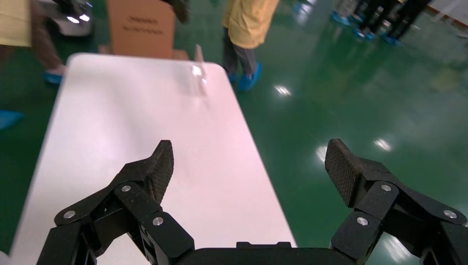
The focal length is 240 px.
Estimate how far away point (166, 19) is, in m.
1.42
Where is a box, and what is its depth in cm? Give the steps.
Pixel: (142, 19)
Opposite edges: (110, 29), (174, 29)
Apparent size = 174 - 110 = 64 px
Real size ≈ 36.2 cm
Distance from the camera = focal length * real size / apparent size = 240 * 36.2 / 64 = 135.8 cm
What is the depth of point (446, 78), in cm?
316.6
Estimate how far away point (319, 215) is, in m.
1.46
